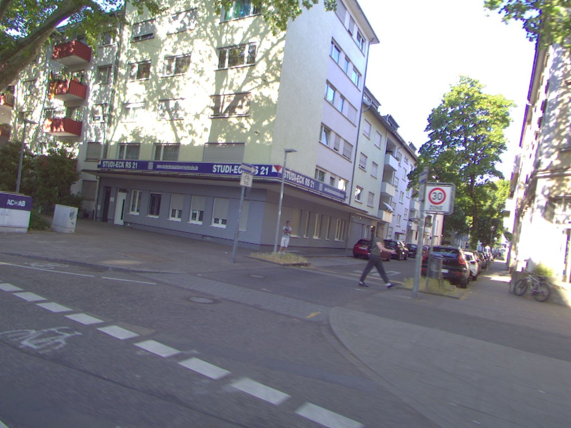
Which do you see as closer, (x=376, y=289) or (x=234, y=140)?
(x=376, y=289)

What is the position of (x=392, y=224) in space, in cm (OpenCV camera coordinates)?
(1237, 116, 4342)

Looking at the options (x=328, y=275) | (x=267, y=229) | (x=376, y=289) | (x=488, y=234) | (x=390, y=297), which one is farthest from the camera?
(x=488, y=234)

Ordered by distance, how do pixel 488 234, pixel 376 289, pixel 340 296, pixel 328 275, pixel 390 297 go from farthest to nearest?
1. pixel 488 234
2. pixel 328 275
3. pixel 376 289
4. pixel 390 297
5. pixel 340 296

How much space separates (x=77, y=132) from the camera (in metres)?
28.3

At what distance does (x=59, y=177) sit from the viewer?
968 inches

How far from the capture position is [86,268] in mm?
9160

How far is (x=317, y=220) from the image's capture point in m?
25.7

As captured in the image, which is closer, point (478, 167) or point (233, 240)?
point (233, 240)

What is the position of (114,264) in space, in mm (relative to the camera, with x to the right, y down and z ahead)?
(-4497, 1270, 9635)

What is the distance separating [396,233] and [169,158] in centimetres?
3069

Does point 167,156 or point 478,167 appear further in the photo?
point 478,167

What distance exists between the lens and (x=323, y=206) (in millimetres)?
25717

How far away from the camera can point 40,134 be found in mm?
31554

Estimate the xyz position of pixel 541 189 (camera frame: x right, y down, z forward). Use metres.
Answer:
(10.36, -0.92, 15.46)

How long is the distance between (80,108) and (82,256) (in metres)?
23.3

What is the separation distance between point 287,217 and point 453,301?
11989mm

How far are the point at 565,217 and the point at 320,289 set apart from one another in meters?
11.0

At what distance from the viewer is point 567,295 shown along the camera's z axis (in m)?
12.9

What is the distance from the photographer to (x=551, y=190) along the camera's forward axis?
15.1 metres

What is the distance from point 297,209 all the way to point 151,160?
33.5 ft

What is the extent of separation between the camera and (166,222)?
2289 cm

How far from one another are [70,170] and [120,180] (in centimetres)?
371
